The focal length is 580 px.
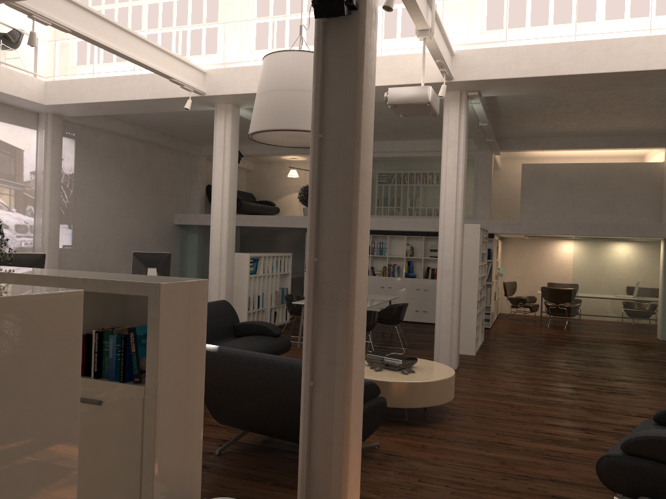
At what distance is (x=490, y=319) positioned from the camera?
52.9 ft

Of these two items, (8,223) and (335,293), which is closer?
(335,293)

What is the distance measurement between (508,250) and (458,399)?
12491mm

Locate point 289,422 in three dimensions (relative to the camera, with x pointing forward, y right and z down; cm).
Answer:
(530, -40, 159)

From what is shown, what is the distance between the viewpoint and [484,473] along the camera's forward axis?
5.64 m

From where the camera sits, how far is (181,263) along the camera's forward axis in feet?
62.8

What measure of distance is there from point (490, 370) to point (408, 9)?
652 centimetres

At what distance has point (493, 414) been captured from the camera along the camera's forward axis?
765 cm

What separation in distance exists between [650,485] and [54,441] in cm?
422

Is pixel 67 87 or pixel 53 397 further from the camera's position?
pixel 67 87

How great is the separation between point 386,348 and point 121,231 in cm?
868

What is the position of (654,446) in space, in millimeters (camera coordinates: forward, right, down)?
(4463, 2489, 1522)

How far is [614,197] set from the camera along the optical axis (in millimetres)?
15761

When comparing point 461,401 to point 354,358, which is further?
point 461,401

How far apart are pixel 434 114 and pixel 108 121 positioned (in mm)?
10587

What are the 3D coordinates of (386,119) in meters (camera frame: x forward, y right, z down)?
(14.38, 1.34, -3.23)

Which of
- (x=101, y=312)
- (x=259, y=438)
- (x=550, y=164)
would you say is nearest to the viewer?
(x=101, y=312)

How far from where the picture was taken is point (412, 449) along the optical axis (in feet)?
20.5

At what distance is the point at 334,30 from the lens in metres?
4.39

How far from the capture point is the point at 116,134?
16.1 meters

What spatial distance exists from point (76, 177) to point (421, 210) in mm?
9509

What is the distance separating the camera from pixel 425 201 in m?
17.1

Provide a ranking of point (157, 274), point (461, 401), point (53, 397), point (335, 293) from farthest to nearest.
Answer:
point (157, 274)
point (461, 401)
point (335, 293)
point (53, 397)
